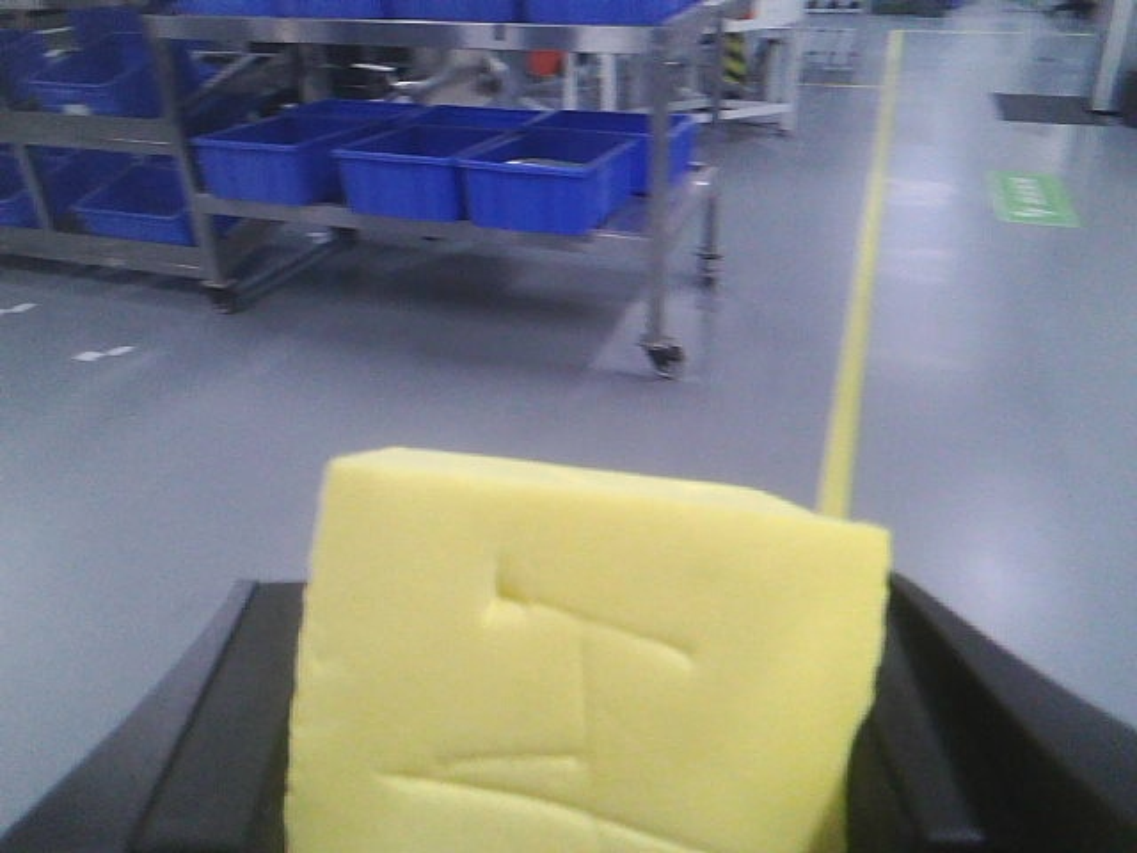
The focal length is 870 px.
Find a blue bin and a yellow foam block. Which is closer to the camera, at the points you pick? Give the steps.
Blue bin: at (542, 178), depth ≈ 215.9 cm
Yellow foam block: at (558, 658), depth ≈ 8.2 cm
Depths: 8.2 < 215.9
Answer: yellow foam block
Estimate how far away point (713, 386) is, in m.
2.281
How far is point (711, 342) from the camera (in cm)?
250.8
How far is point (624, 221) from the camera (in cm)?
230.8
